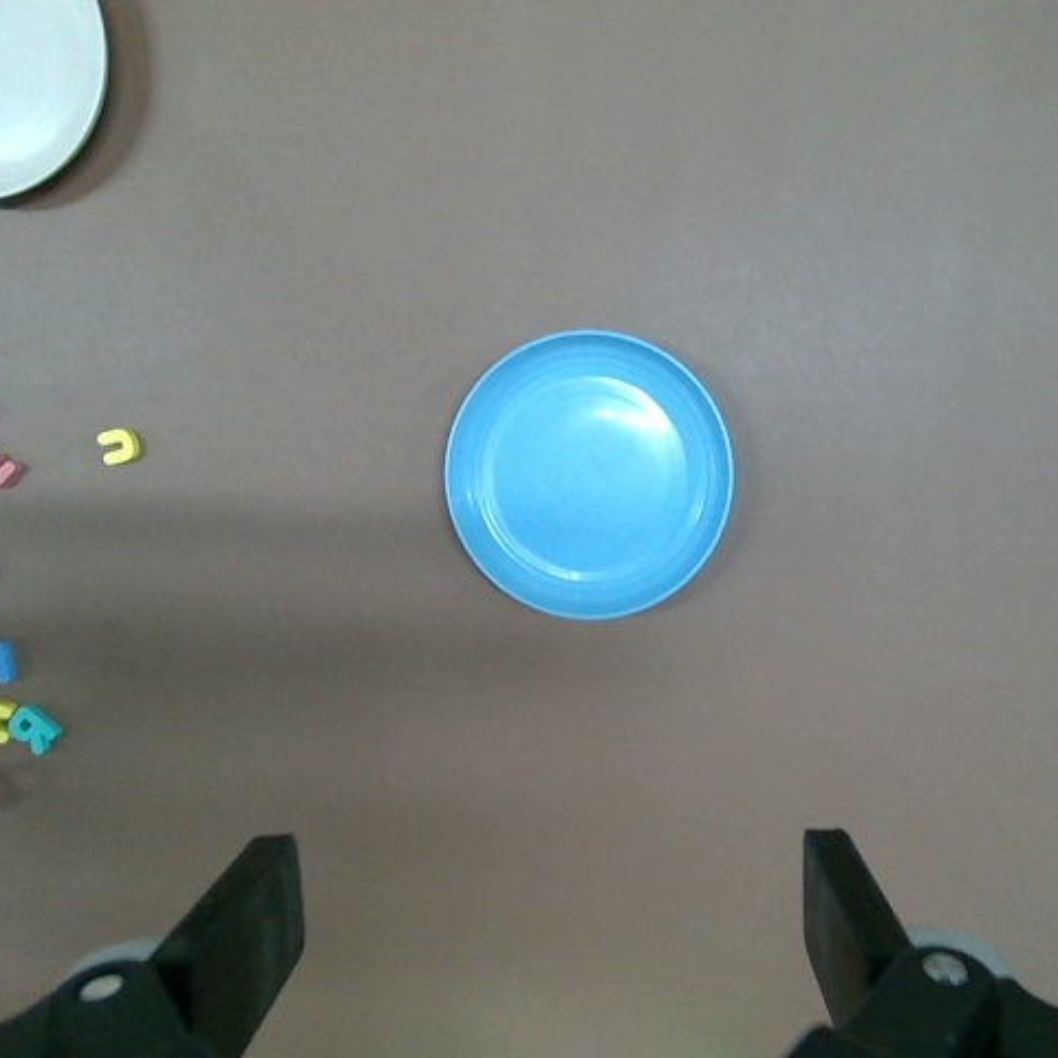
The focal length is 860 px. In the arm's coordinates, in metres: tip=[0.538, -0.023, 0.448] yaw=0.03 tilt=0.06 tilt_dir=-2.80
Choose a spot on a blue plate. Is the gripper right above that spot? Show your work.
Blue plate: at (589, 461)
Where the gripper would land: (628, 531)
Gap right in the picture ≈ -0.027 m
Gap up in the picture ≈ 0.049 m
Picture right, in the arm's axes = (cos(yaw), sin(yaw)) = (cos(0.03), sin(0.03)) = (1.000, 0.030)
Picture up, in the arm's axes = (-sin(yaw), cos(yaw)) = (-0.030, 1.000)
Move = gap right × picture right + gap up × picture up = -0.027 × (1.000, 0.030) + 0.049 × (-0.030, 1.000) = (-0.028, 0.048) m
New position = tip + move = (0.538, -0.023) + (-0.028, 0.048) = (0.510, 0.025) m
Length of the move = √((-0.028)² + 0.048²) = 0.056 m
Lined up (within 0.02 m)? 0.056 ≥ 0.02, so no
